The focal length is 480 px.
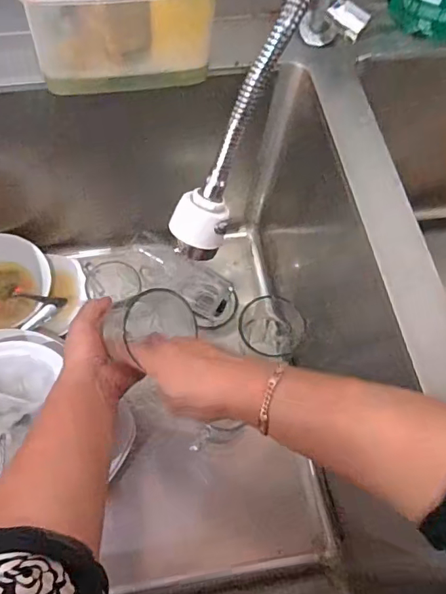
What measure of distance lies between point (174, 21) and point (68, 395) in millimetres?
350

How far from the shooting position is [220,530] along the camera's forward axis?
58.3 centimetres

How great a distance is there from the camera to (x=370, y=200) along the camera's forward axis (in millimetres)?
453

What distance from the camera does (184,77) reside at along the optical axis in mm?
488

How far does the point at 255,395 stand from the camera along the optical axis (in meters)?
0.370

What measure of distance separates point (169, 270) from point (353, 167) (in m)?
0.317

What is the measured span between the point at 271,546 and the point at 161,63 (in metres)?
0.555

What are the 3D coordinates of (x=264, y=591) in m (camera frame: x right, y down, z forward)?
(0.050, 0.355, 0.550)

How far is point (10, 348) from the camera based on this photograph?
0.520 m

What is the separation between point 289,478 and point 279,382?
0.297 m

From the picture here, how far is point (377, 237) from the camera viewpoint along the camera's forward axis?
17.23 inches

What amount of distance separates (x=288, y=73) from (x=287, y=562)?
0.559 meters

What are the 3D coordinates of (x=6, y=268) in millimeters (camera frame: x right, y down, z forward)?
(-315, -40, 671)

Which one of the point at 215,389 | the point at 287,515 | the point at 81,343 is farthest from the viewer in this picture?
the point at 287,515

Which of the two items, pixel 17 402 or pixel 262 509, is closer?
pixel 17 402

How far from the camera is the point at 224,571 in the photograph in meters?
0.562

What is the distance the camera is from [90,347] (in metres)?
0.447

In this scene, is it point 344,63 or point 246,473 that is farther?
point 246,473

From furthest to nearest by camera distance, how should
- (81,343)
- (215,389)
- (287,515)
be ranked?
(287,515) → (81,343) → (215,389)

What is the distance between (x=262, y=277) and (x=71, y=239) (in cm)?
29.5

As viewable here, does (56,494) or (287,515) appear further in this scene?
(287,515)

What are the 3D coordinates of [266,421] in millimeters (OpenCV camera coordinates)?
(32, 95, 356)

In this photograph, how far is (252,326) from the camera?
2.154 feet
